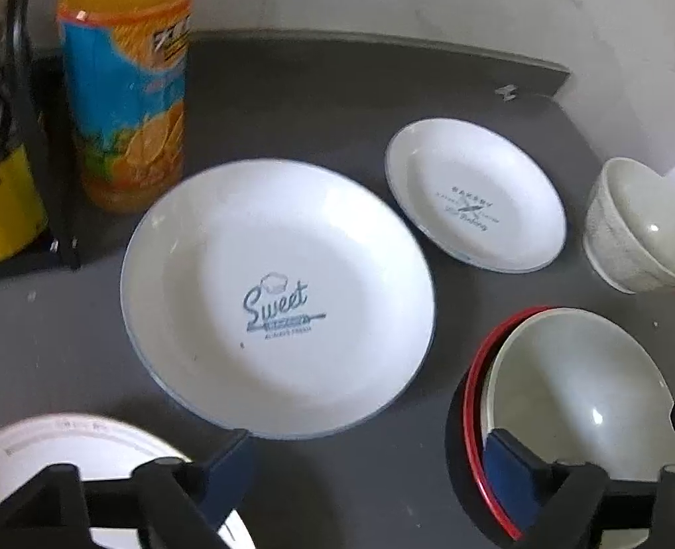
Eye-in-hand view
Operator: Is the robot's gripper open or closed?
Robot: Open
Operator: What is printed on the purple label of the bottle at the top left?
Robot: The label is blue, not purple, and shows oranges
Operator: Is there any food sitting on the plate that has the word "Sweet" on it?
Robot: No
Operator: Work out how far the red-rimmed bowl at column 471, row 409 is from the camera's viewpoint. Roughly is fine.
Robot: 10 inches
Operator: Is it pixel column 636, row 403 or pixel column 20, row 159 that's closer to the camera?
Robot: Pixel column 20, row 159
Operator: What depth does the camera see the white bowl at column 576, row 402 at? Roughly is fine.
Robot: 13 inches
